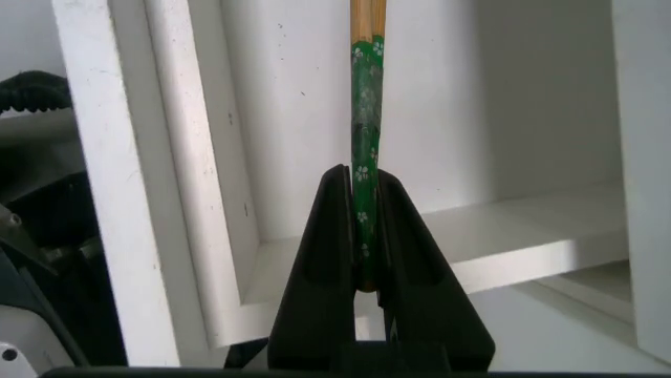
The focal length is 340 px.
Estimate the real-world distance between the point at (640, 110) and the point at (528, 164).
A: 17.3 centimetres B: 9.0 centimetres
A
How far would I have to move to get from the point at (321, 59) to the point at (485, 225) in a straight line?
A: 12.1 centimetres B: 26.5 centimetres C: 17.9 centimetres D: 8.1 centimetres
C
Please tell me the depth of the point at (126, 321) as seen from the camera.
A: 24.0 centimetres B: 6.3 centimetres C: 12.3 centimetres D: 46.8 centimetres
C
